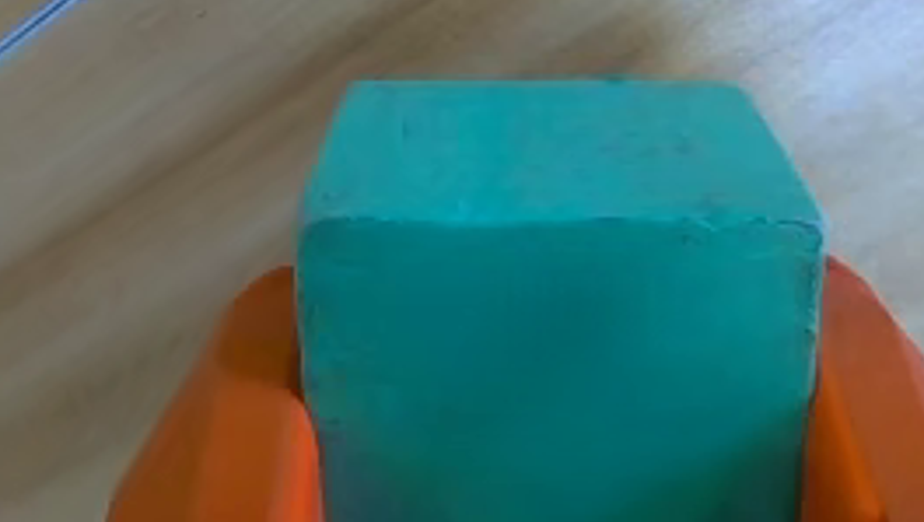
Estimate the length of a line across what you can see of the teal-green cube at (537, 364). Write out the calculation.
Real size ≈ 4.0 cm
Edges: (302, 364), (813, 364)
Apparent size = 813 − 302 = 511 px
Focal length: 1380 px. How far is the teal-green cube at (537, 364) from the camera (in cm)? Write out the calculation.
Distance = focal length × real size / apparent size = 1380 × 4.0 / 511 = 10.8 cm
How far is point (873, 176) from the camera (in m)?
0.166
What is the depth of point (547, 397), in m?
0.110
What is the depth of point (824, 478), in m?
0.109
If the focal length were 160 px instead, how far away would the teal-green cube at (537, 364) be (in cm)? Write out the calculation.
Distance = focal length × real size / apparent size = 160 × 4.0 / 511 = 1.3 cm
